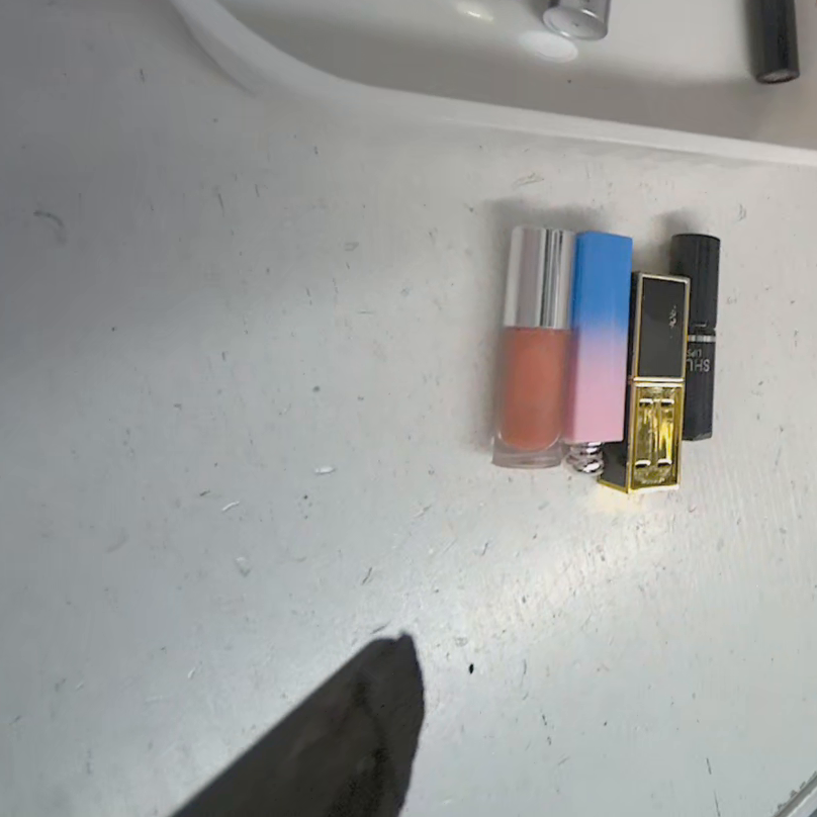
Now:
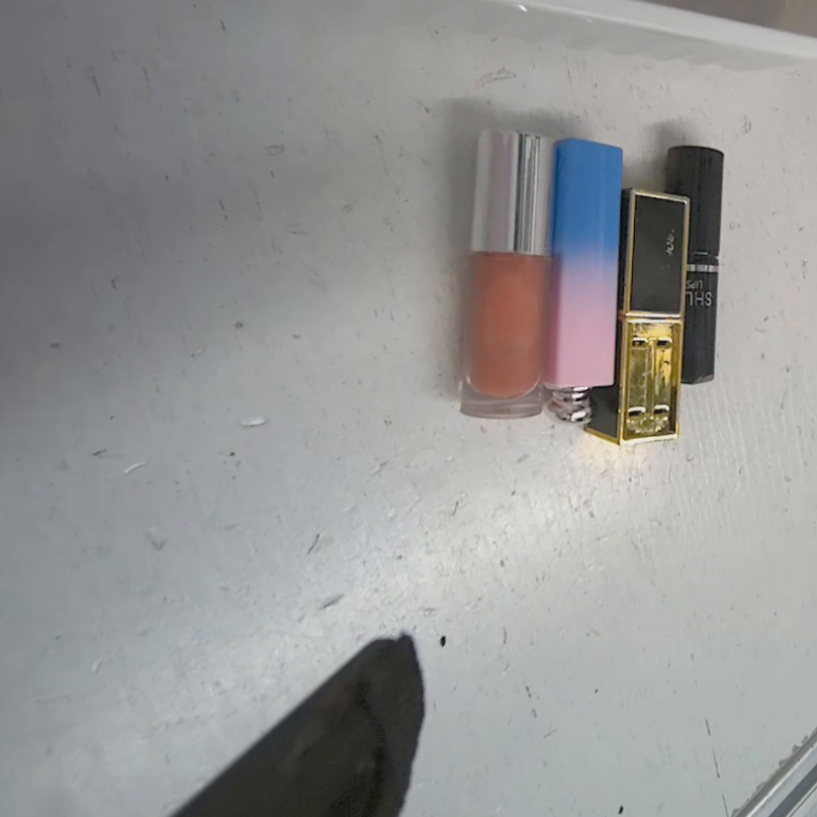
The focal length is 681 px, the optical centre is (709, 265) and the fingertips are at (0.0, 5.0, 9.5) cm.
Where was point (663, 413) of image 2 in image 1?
[666, 466]
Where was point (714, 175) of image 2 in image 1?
[712, 258]
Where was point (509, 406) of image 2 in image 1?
[532, 459]
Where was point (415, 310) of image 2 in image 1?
[456, 376]
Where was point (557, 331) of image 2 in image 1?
[575, 393]
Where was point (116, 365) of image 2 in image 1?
[221, 421]
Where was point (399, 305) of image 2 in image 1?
[444, 372]
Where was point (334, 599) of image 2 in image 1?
[382, 625]
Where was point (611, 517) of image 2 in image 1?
[620, 561]
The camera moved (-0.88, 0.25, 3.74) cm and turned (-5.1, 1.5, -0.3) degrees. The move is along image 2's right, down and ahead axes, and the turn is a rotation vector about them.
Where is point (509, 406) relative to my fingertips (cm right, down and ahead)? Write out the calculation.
Match in image 1: (532, 459)
Lens distortion: small, but non-square pixels can throw off triangulation
Depth ≈ 19.7 cm
Right of the camera ≈ -5.8 cm
Down from the camera ≈ 3.9 cm
From the fingertips = (right, down, depth) − fingertips = (-5.8, 3.9, 19.7) − (0.0, 5.0, 9.5) = (-5.8, -1.1, 10.2) cm
Would closing now pinch that exact spot? no
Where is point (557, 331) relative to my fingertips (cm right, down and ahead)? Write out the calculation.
Match in image 1: (575, 393)
Lens distortion: small
With the camera's turn undone = (575, 393) rotated by (5.1, -1.5, 0.3) degrees = (558, 331)
Disparity in x = 558 − 557 = 1 px, too small to triangulate
Depth ≈ 20.6 cm
Right of the camera = (x − centre x) × depth / focal length = (557 − 709) × 20.6 / 681 = -4.6 cm
Down from the camera = (y − centre y) × depth / focal length = (331 − 265) × 20.6 / 681 = 2.0 cm
From the fingertips = (right, down, depth) − fingertips = (-4.6, 2.0, 20.6) − (0.0, 5.0, 9.5) = (-4.6, -3.0, 11.1) cm
Would closing now pinch that exact spot? no
